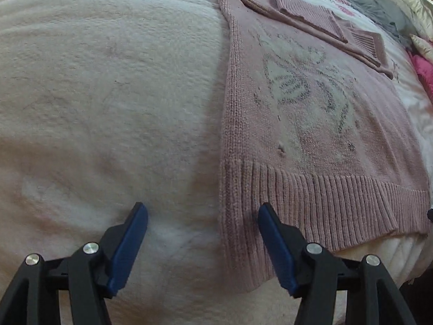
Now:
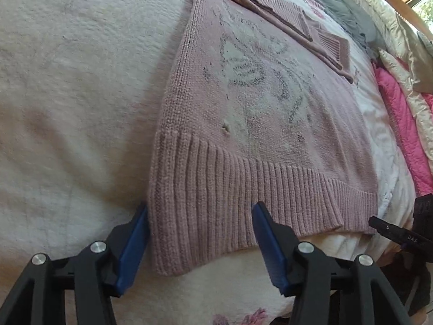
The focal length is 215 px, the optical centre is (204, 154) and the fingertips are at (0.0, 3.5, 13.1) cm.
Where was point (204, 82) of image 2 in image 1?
[256, 108]
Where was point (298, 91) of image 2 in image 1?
[343, 98]
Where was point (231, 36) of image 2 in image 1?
[272, 54]
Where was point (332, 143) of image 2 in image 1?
[381, 146]
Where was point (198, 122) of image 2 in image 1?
[256, 149]
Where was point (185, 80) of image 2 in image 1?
[239, 110]
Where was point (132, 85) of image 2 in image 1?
[190, 120]
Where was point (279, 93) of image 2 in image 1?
[325, 104]
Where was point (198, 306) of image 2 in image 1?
[261, 319]
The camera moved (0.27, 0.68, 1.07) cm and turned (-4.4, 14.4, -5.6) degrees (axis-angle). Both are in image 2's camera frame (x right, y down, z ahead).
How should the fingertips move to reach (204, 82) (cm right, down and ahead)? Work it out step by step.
In image 1: (256, 108)
Lens distortion: too large to triangulate
Depth ~ 15.0 cm
Right of the camera ~ 0.0 cm
Down from the camera ~ -5.3 cm
Offset = (right, down, depth) - fingertips = (0.0, -5.3, 15.0) - (0.0, 3.5, 13.1) = (0.0, -8.8, 1.9) cm
Between the fingers? no
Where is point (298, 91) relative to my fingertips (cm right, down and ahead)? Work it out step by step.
In image 1: (343, 98)
Lens distortion: too large to triangulate
Depth ~ 27.3 cm
Right of the camera ~ 13.3 cm
Down from the camera ~ -9.0 cm
Offset = (right, down, depth) - fingertips = (13.3, -9.0, 27.3) - (0.0, 3.5, 13.1) = (13.3, -12.5, 14.2) cm
Between the fingers? no
